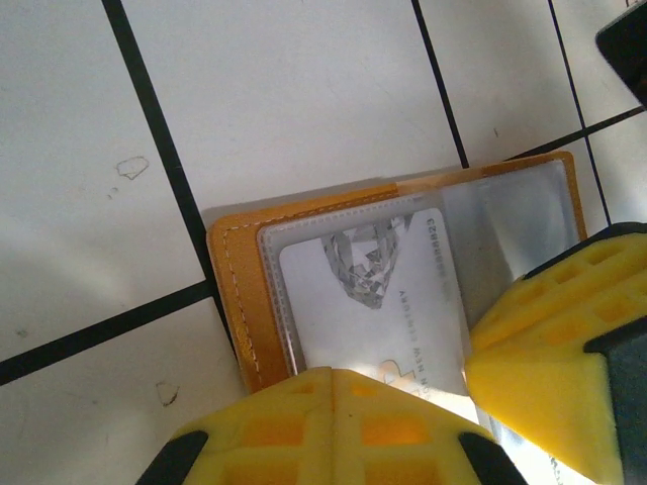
The camera sees the white credit card seen at (374,303) at a depth of 10.5 centimeters.
The distance from the camera to the spot at (149,156) is 8.6 centimeters.
Of the two, the spot at (273,435) and the spot at (499,185), the one nearest the camera is the spot at (273,435).
The depth of the spot at (357,207) is 10.8 centimeters.
The spot at (388,163) has a depth from the camera of 12.4 centimeters.
The actual distance between the white credit card seen at (374,303) and the spot at (273,435) is close to 4.4 centimeters.
